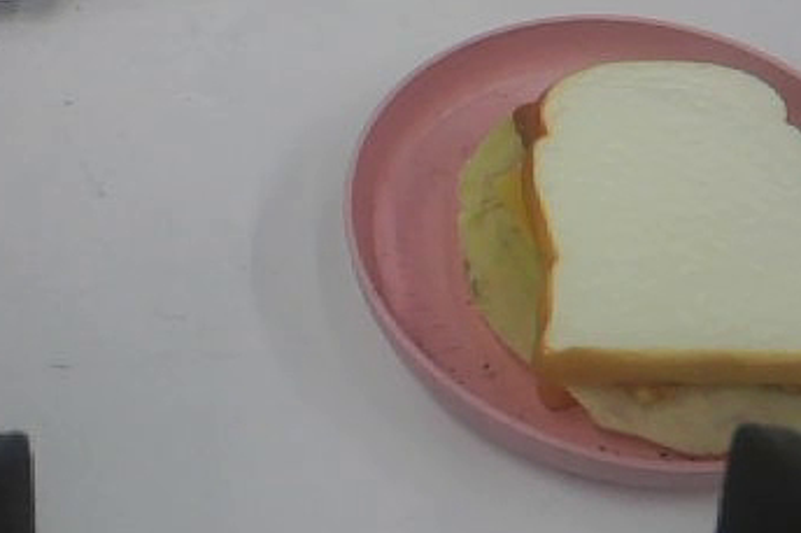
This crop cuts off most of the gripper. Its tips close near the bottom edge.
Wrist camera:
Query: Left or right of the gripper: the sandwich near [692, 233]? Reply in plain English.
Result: My answer: right.
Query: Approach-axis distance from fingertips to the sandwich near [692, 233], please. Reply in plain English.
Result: 24.9 cm from the fingertips.
